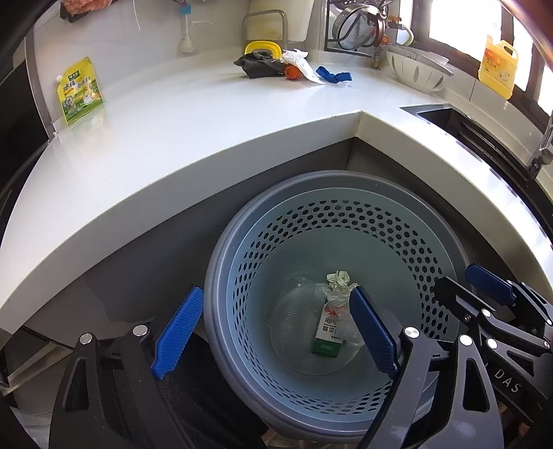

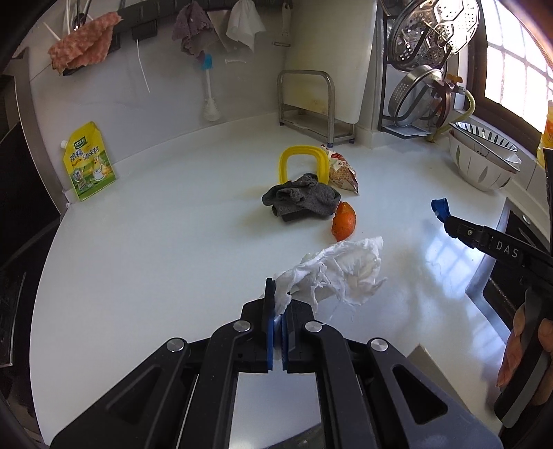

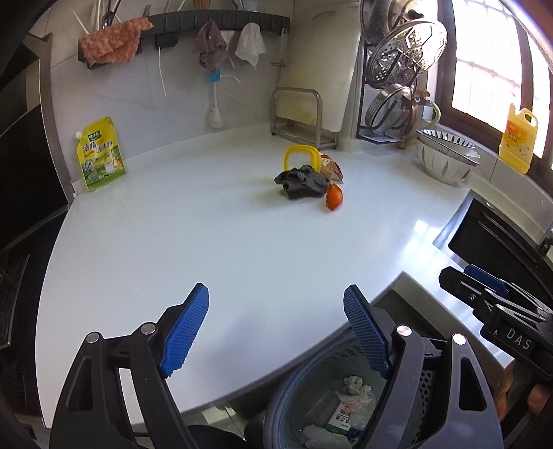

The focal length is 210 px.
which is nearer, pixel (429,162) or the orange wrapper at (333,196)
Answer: orange wrapper at (333,196)
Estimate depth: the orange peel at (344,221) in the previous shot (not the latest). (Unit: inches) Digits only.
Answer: 8.9
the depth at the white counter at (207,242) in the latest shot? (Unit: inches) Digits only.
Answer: 10.3
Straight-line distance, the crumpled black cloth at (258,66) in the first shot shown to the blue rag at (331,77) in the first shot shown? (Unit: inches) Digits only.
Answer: 4.8
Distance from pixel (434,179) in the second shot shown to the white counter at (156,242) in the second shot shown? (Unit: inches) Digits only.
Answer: 19.8
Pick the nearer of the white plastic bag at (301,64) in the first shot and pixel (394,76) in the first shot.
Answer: white plastic bag at (301,64) in the first shot
